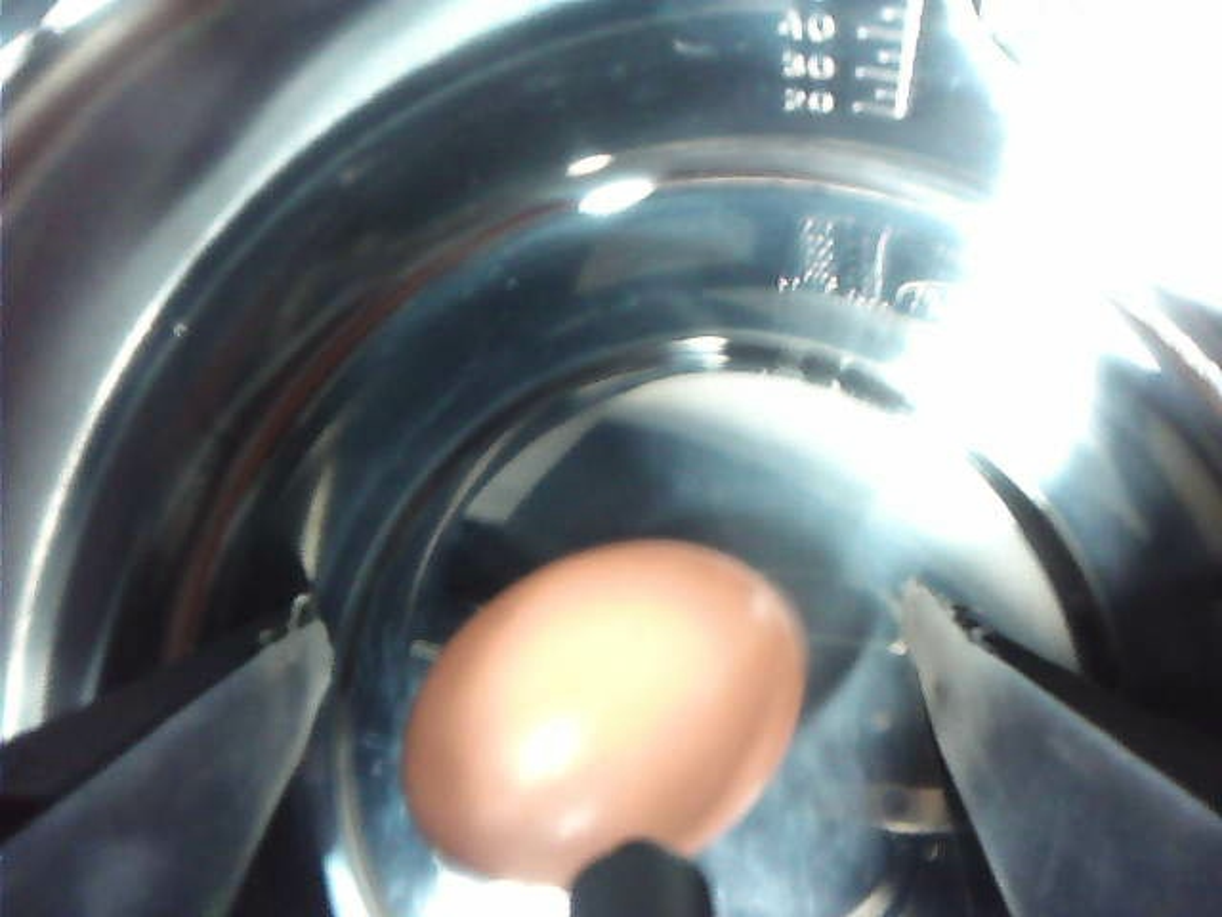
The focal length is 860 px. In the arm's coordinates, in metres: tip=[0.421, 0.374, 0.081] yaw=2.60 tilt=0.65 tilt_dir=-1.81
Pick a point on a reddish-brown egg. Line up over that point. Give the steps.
Reddish-brown egg: pixel (606, 703)
Going straight down, the gripper lands at: (625, 622)
Error right in the picture ≈ 0.004 m
Error up in the picture ≈ -0.011 m
Picture right, in the arm's axes = (cos(yaw), sin(yaw)) = (cos(2.60), sin(2.60)) = (-0.857, 0.516)
Picture up, in the arm's axes = (-sin(yaw), cos(yaw)) = (-0.516, -0.857)
Move = error right * picture right + error up * picture up = 0.004 * (-0.857, 0.516) + (-0.011) * (-0.516, -0.857) = (0.002, 0.011) m
Goal = tip + move = (0.421, 0.374) + (0.002, 0.011) = (0.423, 0.385) m
Distance to move = sqrt(0.002^2 + 0.011^2) = 0.011 m
Lined up to begin with (within 0.02 m)? 0.011 < 0.02, so yes
